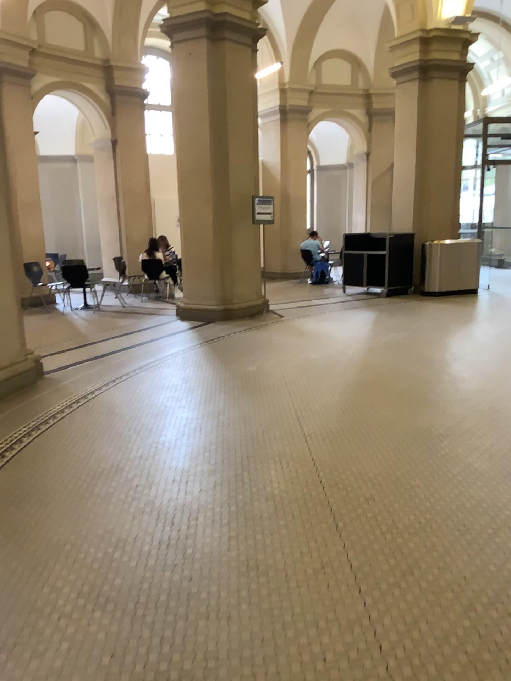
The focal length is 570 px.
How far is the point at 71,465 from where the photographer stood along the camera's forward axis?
346 cm

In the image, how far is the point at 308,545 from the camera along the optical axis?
100 inches

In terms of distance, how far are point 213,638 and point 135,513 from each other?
0.99 m

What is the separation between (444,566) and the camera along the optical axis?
238 centimetres

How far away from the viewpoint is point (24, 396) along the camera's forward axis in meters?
4.86

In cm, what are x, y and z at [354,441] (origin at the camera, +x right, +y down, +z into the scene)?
(64, 68, 373)

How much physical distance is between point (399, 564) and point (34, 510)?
182 centimetres

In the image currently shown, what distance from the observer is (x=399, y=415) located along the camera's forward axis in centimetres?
422

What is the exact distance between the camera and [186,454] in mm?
3588

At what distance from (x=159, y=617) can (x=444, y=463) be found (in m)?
1.97

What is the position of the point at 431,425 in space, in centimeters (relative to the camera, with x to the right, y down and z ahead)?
(123, 61, 400)

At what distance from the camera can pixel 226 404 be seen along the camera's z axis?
4.56m

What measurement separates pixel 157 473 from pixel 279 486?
74 cm

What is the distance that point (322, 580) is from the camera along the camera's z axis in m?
2.31

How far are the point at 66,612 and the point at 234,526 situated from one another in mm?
846

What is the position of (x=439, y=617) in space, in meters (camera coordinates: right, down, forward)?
(0.67, 1.02, 2.08)

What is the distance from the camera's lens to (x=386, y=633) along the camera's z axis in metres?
2.00
